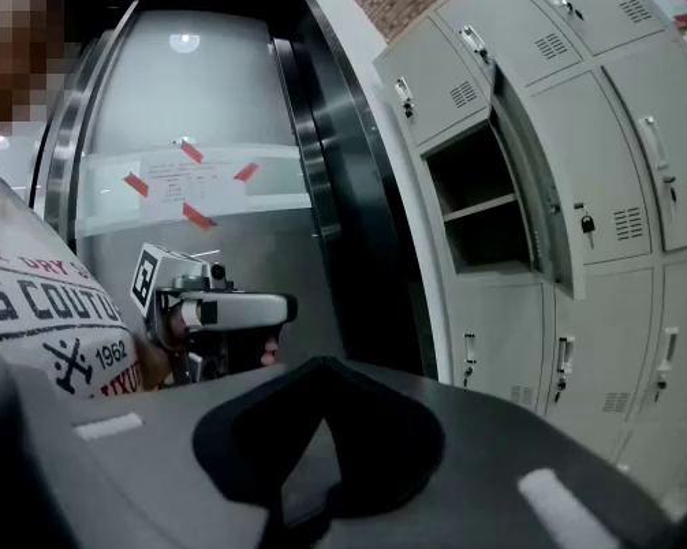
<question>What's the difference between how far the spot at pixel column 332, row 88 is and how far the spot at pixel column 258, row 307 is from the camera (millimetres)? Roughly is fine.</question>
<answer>386</answer>
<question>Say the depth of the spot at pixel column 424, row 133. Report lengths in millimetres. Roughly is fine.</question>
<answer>562</answer>
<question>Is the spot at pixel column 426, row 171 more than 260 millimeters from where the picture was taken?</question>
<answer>yes</answer>
